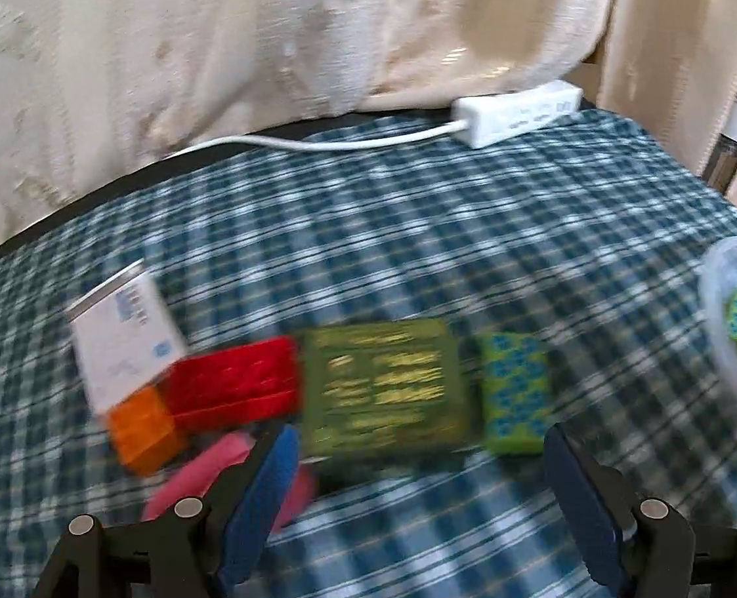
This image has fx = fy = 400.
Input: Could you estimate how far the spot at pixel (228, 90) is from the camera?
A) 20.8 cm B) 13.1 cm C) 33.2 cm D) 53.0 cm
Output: C
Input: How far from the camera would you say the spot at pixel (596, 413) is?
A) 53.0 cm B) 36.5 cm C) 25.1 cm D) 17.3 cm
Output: D
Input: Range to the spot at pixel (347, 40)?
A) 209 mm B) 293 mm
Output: B
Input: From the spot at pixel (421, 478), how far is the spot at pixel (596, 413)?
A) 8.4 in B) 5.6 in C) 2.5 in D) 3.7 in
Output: D
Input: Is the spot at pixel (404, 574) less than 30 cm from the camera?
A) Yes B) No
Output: A
